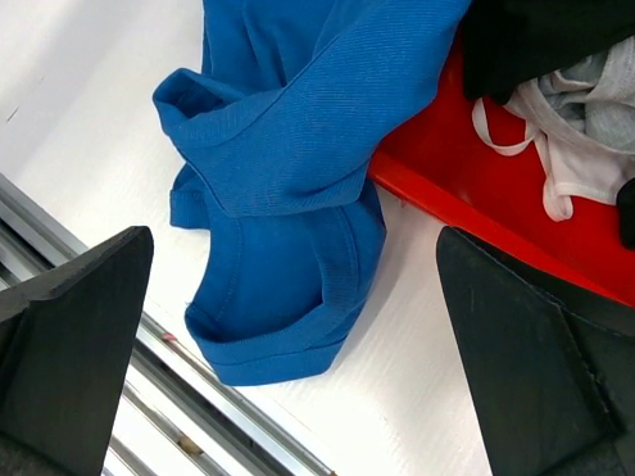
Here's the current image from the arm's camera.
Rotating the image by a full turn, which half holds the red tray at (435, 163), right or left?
Right
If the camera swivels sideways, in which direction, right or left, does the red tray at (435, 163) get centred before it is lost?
Right
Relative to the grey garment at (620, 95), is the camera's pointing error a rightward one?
No
